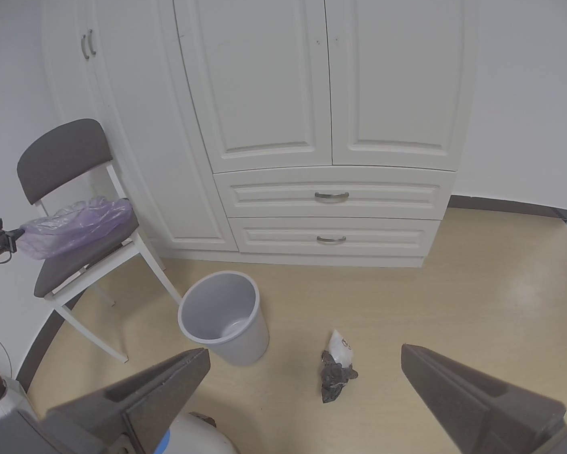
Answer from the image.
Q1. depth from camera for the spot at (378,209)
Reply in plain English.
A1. Close to 656 mm.

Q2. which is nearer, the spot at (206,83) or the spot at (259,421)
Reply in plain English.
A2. The spot at (259,421), by the look of it.

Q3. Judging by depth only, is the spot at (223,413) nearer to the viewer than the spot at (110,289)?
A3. Yes.

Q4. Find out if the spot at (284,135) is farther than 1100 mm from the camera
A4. No.

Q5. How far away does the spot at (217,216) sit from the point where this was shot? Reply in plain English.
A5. It's 819 mm away.

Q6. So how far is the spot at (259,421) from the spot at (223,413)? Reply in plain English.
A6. Just about 112 mm.

